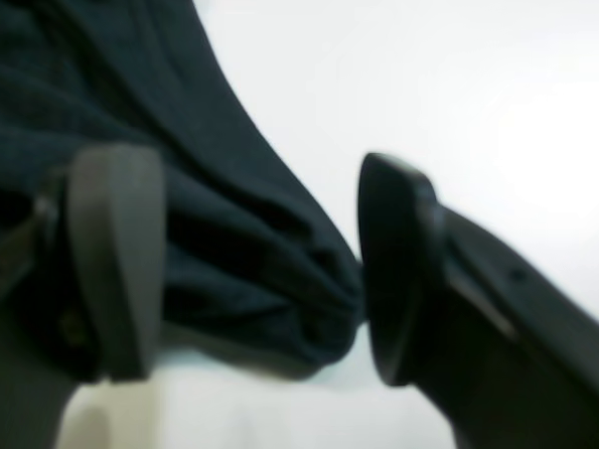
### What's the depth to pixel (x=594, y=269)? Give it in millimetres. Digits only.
192

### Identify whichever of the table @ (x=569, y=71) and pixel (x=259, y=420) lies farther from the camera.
table @ (x=569, y=71)

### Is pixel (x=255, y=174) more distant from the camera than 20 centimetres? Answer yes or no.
no

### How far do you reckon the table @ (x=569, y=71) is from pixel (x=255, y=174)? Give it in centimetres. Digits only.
13

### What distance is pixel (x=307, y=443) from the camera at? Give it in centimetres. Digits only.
17

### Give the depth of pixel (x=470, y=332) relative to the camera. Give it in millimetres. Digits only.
77

